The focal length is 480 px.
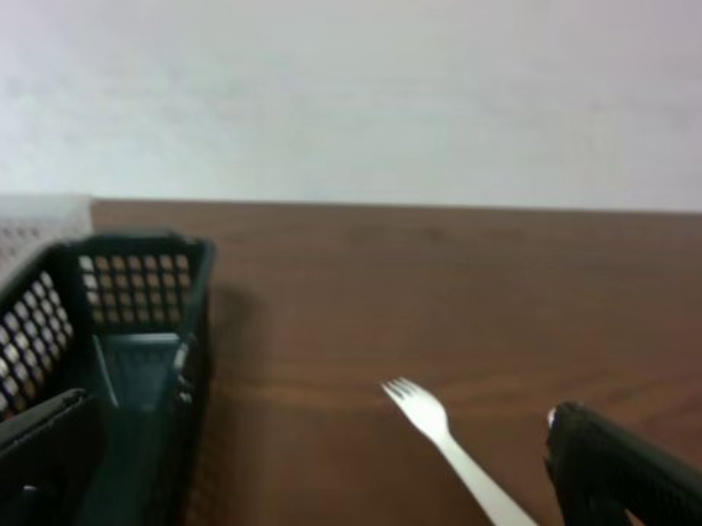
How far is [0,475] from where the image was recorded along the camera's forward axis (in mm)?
66

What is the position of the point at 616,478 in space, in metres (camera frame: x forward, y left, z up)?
(0.077, -0.042, -0.034)

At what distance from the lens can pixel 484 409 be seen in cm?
32.8

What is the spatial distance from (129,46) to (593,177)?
56.8 centimetres

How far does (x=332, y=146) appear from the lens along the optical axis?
22.68 inches

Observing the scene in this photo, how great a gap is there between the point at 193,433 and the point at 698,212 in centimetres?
65.8

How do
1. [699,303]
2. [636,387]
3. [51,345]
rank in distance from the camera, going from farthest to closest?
[699,303] → [636,387] → [51,345]

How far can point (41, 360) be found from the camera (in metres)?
0.313

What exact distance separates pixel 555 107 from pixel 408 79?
17.1 cm

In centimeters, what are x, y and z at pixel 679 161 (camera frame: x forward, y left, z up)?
(58.8, -39.2, 12.2)

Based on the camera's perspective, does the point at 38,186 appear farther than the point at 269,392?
Yes

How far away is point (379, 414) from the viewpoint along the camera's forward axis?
32.1cm

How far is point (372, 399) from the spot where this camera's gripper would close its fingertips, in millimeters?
246

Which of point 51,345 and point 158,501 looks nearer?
point 158,501

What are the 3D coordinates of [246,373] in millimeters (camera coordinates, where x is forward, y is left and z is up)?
(349, 78, -82)

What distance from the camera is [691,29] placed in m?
0.510

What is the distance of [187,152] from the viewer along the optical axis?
580mm

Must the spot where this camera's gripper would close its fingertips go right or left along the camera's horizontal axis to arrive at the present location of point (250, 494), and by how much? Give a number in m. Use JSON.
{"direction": "left", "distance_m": 0.051}

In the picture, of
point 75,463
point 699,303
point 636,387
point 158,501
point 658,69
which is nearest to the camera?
point 75,463

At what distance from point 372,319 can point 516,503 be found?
7.18 inches

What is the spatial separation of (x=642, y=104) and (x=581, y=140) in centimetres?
7.1

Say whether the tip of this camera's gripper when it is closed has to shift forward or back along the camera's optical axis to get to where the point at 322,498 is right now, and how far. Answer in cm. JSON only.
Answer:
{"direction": "forward", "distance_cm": 17.1}

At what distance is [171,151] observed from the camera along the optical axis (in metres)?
0.579

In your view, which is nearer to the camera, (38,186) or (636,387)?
(636,387)

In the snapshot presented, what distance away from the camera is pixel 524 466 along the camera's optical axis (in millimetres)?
290

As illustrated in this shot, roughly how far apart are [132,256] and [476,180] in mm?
418

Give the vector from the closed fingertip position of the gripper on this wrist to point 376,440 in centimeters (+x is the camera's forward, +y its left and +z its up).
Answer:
(20.7, -2.2, -7.8)
